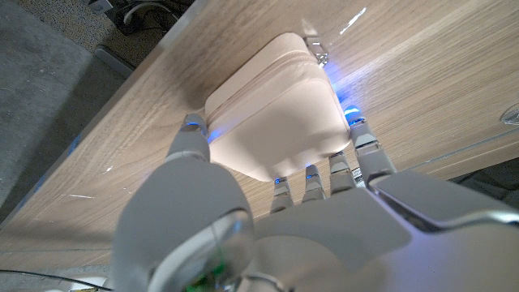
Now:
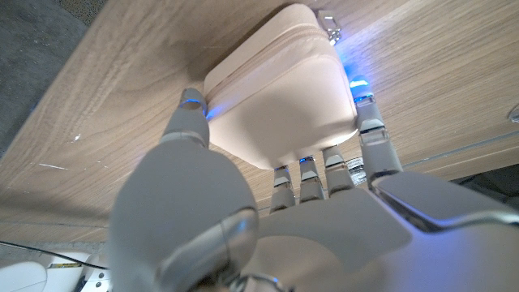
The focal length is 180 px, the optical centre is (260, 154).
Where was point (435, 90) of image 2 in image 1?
[434, 103]
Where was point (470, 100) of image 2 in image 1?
[465, 109]
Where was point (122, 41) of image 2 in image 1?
[164, 88]
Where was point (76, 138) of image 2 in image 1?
[108, 169]
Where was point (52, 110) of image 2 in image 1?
[92, 148]
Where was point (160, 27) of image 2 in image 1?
[198, 75]
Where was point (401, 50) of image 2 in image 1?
[402, 75]
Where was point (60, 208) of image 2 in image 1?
[79, 234]
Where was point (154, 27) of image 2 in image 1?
[193, 75]
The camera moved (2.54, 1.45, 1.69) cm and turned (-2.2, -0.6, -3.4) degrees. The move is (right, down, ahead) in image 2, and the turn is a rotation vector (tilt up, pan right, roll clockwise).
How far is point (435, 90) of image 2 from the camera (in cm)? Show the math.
Same point in image 1: (434, 103)
Lens distortion: small
Without the rotation = (434, 103) rotated by (2.2, 0.6, 3.4) degrees = (443, 106)
Parallax in y = 106 - 90 = 16 px
Pixels from centre = 106 - 154 = -48 px
Depth = (focal length * move down - pixels from centre * move ahead) / parallax = (180 * 1.45 - (-48) * 1.69) / 16 = (261 - (-81.12)) / 16 = 342.12 / 16 = 21.4 cm
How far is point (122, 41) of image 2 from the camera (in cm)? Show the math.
Same point in image 1: (164, 88)
Lens distortion: small, but non-square pixels can throw off triangulation
Depth ~ 12.9 cm
